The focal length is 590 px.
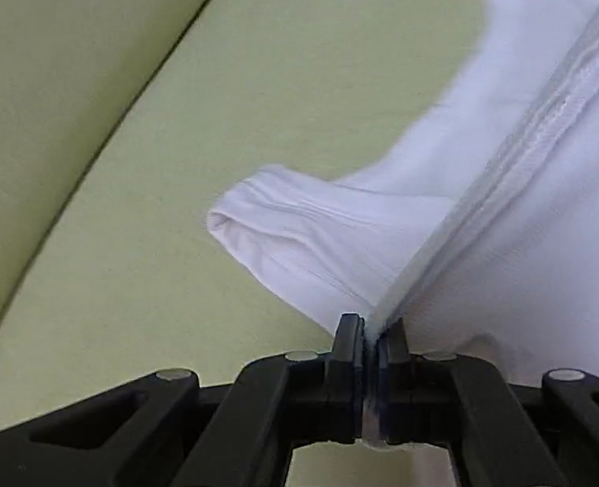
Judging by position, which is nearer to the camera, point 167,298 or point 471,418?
point 471,418

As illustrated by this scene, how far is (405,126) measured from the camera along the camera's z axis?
0.365 meters

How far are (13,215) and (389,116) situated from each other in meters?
0.279

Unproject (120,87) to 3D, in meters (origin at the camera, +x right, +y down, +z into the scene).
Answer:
(-0.139, -0.116, 0.425)

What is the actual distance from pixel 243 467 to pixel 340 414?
0.116 feet

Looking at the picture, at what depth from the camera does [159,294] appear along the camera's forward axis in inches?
16.02

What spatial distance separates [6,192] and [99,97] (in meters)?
0.098

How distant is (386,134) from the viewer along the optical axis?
1.214 ft

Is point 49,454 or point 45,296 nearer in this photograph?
point 49,454

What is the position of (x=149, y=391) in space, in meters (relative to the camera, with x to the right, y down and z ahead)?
(-0.024, 0.023, 0.089)

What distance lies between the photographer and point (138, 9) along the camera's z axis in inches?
15.87

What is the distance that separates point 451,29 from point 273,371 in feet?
1.131

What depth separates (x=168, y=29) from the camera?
0.438 m

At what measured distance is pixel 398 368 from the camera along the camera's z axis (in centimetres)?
10.7

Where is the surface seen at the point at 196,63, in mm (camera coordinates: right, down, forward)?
(-92, -154, 489)

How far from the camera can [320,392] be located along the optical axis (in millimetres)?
104

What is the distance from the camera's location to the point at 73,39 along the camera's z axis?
0.376 metres

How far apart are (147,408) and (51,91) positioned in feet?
1.175

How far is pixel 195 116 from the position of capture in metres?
0.463

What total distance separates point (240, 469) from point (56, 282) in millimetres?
435
